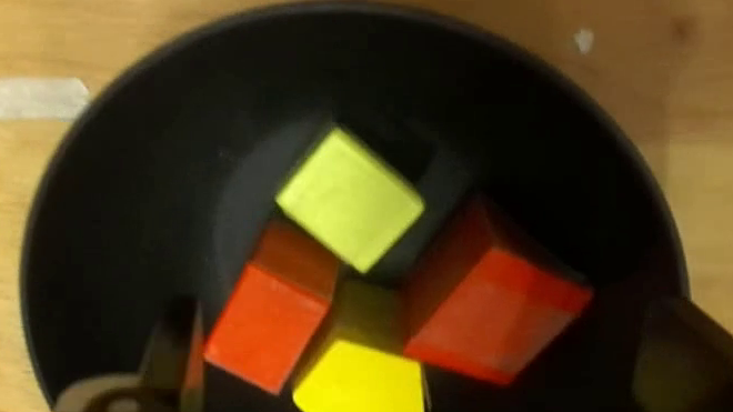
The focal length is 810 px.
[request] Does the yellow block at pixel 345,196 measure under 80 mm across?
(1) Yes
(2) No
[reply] 1
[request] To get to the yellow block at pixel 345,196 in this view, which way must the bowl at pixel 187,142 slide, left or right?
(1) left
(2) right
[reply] 2
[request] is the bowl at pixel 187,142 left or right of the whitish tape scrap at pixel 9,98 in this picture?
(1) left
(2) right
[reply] 2
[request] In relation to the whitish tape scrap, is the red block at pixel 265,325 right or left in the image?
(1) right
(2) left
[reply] 1
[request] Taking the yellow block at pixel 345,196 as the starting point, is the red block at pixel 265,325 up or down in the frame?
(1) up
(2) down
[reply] 2
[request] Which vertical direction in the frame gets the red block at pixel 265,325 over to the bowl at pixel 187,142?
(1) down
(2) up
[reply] 2
